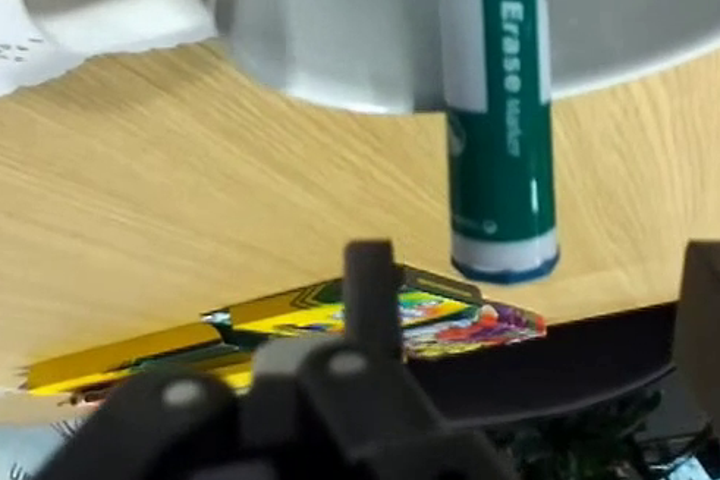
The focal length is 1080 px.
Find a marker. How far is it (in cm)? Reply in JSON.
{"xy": [505, 248], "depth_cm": 18.1}
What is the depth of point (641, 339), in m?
1.226
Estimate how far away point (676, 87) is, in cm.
47.2
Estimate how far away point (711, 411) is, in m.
0.154
